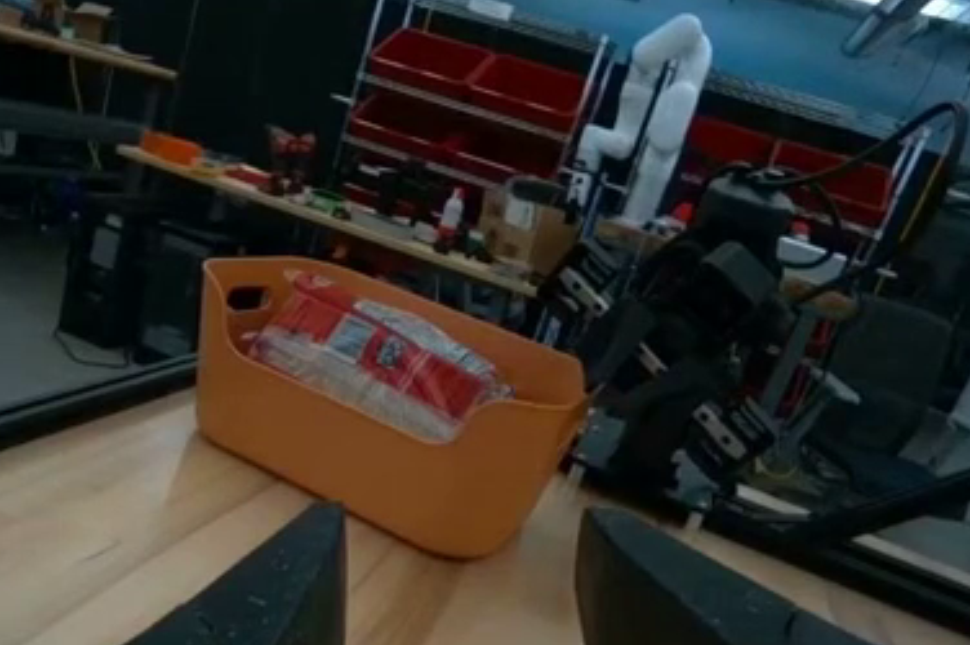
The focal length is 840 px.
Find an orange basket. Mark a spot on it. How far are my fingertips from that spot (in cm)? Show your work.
Where the fingertips would meet: pixel (474, 549), depth ≈ 11.0 cm
Orange basket: pixel (447, 494), depth ≈ 52.5 cm
Forward = object depth − fingertip depth = 52.5 − 11.0 = 41.5 cm
Right of the fingertips ≈ 2.1 cm
Down from the fingertips ≈ 3.8 cm
Total distance = √(forward² + right² + down²) = √(41.5² + 2.1² + 3.8²) = 41.7 cm
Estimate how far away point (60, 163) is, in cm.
420.2
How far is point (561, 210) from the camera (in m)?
3.155
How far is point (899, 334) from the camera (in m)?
3.367
